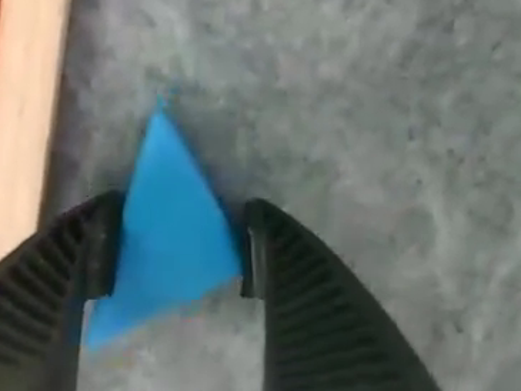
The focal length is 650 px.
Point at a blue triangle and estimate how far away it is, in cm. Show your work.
Location: (177, 251)
Edge pixels: (122, 227), (240, 263)
Apparent span = √((240 - 122)² + (263 - 227)²) = 123 px
True span ≈ 2.1 cm
Depth = focal length · true span / apparent span = 650 · 2.1 / 123 = 11.1 cm
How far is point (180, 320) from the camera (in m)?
0.127
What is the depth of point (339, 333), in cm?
9.1
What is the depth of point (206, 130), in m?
0.119
